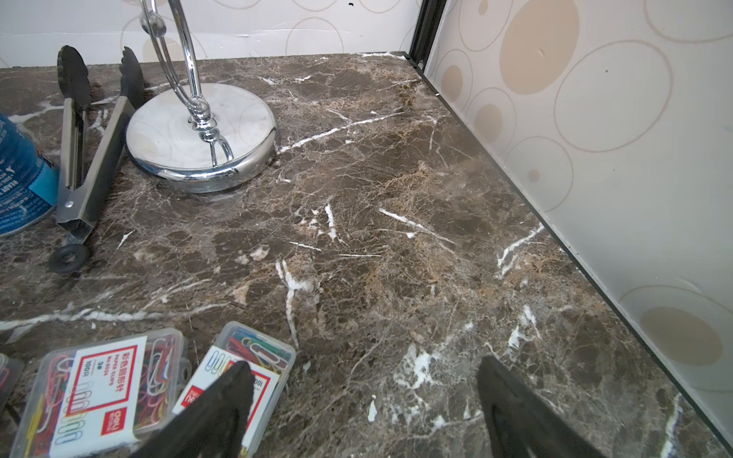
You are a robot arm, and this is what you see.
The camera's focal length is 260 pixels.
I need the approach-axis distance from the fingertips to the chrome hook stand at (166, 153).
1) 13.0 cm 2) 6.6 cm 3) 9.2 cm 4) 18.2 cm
4
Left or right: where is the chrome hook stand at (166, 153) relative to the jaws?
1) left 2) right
1
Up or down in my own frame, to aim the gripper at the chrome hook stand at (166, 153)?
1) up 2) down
1
